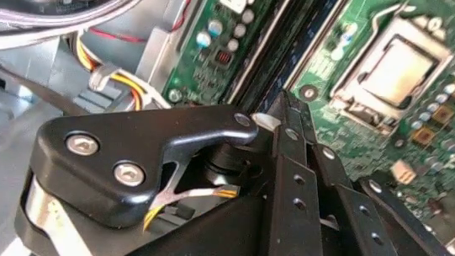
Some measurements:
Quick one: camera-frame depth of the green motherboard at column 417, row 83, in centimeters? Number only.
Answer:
20.6
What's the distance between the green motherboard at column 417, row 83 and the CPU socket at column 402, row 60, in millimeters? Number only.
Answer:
20
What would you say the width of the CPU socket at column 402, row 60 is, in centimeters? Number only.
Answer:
6.8
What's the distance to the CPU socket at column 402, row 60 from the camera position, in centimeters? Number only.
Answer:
19.8
